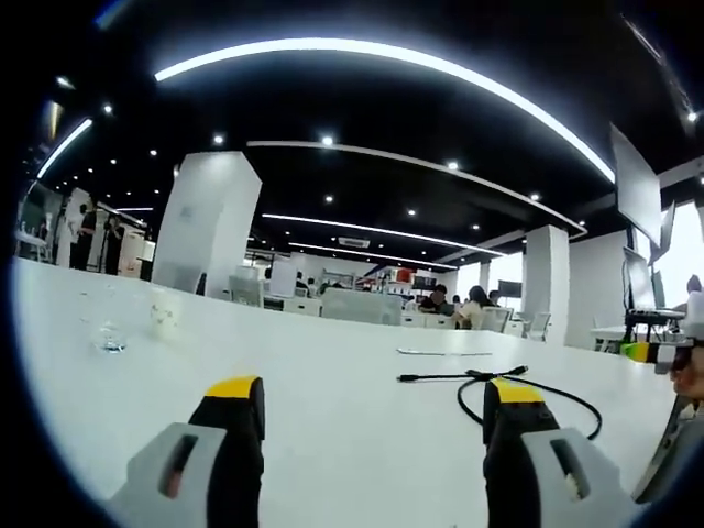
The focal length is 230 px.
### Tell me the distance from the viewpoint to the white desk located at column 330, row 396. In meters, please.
0.26 m.

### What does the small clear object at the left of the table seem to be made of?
It seems to be made of clear plastic or glass.

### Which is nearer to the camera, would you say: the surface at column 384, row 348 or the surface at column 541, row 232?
The surface at column 384, row 348.

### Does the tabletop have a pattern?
No, the tabletop is plain white with no obvious pattern.

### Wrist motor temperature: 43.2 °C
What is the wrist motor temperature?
43.2 °C

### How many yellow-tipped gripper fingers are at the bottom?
Two.

